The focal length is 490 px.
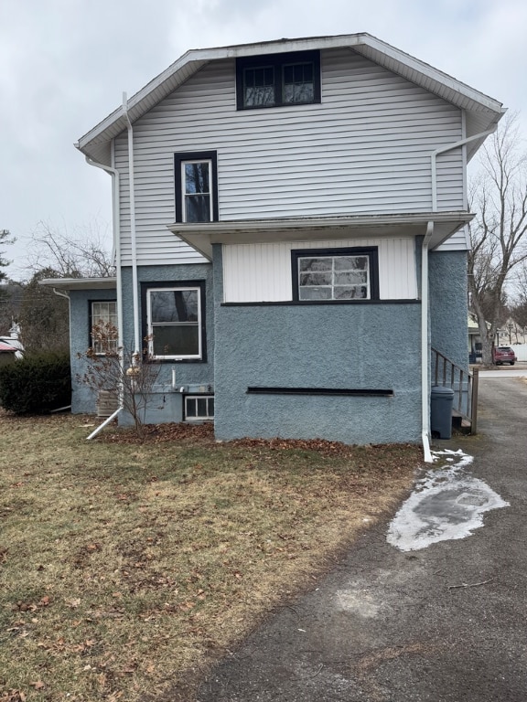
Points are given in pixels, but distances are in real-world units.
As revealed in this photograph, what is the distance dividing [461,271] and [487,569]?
6898 mm

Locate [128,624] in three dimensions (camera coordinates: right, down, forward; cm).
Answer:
(-81, 165, 292)

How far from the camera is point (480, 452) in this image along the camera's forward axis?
743 centimetres

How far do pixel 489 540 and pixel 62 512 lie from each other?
4.07 meters

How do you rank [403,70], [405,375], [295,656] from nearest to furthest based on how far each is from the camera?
1. [295,656]
2. [405,375]
3. [403,70]

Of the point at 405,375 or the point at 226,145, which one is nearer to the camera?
the point at 405,375

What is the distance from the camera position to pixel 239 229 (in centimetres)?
733

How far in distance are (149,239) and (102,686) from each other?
8.79 m

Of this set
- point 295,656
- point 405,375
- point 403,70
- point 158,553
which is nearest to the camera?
point 295,656

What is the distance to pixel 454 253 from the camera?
9398 mm

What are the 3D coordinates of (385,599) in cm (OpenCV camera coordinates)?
(82, 166, 324)

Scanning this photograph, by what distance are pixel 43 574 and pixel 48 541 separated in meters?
0.65

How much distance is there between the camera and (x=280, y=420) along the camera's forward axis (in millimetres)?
7762

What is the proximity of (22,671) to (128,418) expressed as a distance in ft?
24.5

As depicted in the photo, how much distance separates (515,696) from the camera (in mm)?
2311

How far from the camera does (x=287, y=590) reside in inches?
132

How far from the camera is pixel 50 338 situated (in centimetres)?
2038

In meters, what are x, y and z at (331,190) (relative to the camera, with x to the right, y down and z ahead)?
(1.35, -3.18, 9.61)

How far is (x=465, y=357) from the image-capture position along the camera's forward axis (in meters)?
9.43

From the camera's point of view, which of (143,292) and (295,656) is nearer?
(295,656)

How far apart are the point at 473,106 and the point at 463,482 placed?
6.94 metres

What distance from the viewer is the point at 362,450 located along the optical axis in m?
7.27

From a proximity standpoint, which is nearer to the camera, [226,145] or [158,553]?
[158,553]
